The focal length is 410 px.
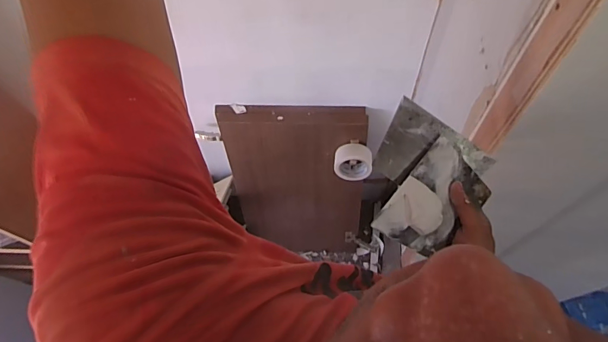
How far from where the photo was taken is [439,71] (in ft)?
3.028

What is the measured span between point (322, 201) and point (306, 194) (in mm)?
60

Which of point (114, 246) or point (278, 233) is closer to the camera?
point (114, 246)

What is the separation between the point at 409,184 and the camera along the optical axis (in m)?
0.511

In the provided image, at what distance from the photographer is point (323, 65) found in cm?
93.8

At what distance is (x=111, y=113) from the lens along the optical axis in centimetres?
22.6

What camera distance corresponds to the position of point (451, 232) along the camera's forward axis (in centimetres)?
50.3

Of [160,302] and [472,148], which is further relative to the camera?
[472,148]

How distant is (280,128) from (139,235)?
0.894 metres

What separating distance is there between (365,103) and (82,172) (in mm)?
884

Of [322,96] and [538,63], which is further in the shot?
[322,96]

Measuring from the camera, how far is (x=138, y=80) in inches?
9.29

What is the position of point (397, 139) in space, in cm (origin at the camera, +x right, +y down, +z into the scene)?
(12.3, -4.1, 54.1)

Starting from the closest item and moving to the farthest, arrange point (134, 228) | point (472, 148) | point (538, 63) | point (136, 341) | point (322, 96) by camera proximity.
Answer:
point (136, 341), point (134, 228), point (538, 63), point (472, 148), point (322, 96)

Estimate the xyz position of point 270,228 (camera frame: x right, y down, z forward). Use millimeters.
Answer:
(-119, 200, 1440)

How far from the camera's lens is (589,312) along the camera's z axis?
196.7 cm

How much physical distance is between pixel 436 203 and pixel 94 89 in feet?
1.299

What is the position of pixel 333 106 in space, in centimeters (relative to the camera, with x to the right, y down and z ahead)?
(7.6, -16.5, 105.4)

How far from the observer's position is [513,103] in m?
0.492

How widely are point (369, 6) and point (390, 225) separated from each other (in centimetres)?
46.9

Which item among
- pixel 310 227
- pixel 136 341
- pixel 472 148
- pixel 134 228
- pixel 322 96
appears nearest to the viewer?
pixel 136 341

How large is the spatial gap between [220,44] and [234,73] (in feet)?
0.298

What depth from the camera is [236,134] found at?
1.121 m
